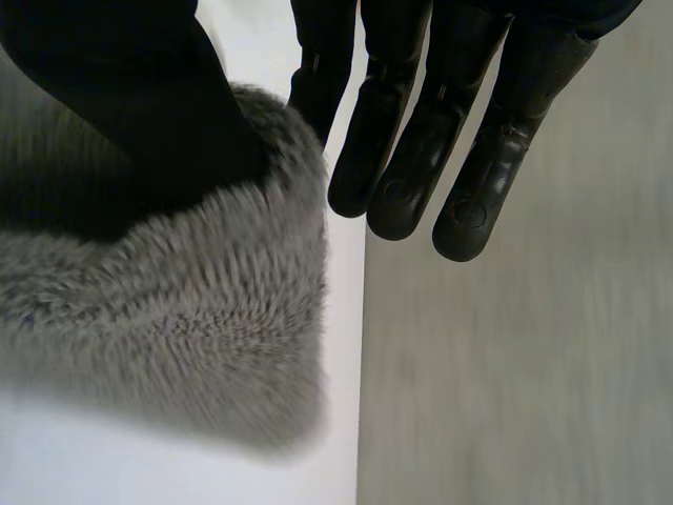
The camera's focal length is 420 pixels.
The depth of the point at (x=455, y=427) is 563 mm.
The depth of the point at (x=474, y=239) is 116 mm.
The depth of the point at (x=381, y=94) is 130 mm.
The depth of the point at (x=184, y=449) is 268 mm.
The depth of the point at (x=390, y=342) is 626 mm.
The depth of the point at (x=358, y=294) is 628 mm.
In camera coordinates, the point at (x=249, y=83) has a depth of 360 mm.
